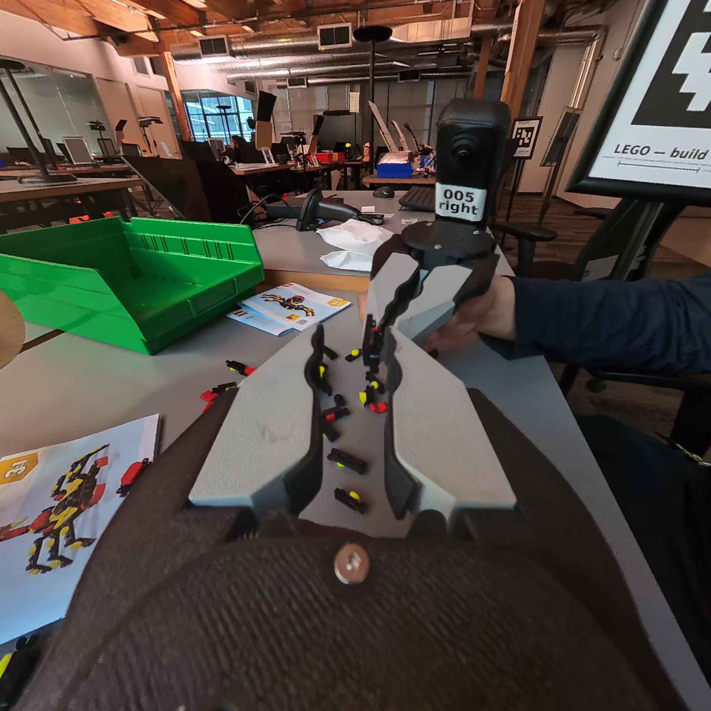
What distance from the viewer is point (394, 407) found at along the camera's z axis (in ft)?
0.28

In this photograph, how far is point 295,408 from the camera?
0.09 m

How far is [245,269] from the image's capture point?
422mm

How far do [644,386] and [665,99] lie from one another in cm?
140.7

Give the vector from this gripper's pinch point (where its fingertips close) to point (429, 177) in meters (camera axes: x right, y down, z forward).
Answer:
(0.585, -1.396, 2.209)

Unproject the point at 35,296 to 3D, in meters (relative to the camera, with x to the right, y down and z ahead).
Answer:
(-0.377, -0.069, 0.351)

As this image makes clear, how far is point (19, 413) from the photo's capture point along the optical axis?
10.33 inches

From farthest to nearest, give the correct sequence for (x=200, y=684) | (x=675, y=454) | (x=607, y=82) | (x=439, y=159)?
(x=607, y=82) > (x=675, y=454) > (x=439, y=159) > (x=200, y=684)

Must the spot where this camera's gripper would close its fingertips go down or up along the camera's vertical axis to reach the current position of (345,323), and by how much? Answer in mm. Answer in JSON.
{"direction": "up", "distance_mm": 27}

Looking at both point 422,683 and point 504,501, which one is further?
point 504,501

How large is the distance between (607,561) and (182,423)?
0.28 m

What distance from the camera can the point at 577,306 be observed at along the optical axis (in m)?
0.32

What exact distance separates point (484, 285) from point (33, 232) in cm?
59.3

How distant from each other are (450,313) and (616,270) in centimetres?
57.8

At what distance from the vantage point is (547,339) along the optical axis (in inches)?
12.67

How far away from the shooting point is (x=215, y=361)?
32.6 centimetres

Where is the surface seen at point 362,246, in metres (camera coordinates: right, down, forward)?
(0.011, -0.165, 0.450)

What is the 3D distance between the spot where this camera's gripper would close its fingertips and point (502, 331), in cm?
24.0

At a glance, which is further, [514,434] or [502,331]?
[502,331]

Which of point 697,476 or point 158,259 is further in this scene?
point 158,259

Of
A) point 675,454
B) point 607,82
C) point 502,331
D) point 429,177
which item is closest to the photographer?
point 502,331

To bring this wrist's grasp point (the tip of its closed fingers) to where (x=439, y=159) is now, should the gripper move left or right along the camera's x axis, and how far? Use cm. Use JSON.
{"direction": "right", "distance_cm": 6.1}

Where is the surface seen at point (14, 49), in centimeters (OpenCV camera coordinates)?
(-505.9, -455.3, 443.2)

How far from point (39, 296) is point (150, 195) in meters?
5.69

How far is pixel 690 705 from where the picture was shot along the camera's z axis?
0.12 meters

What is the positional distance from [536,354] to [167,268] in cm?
58.1

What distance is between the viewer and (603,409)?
1.24m
